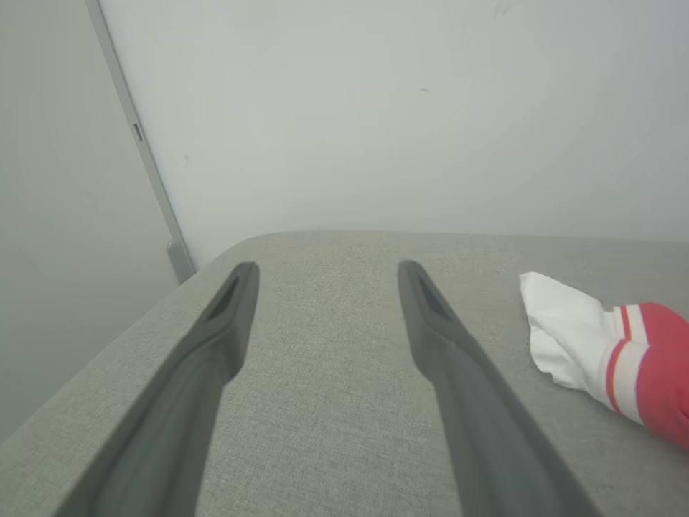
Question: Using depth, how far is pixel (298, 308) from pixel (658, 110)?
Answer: 55.6cm

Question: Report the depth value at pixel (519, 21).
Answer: 46.7cm

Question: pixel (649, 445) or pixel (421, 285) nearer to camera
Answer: pixel (421, 285)

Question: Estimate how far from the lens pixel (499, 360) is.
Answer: 25.3cm

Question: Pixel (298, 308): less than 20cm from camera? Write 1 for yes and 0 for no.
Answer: 0

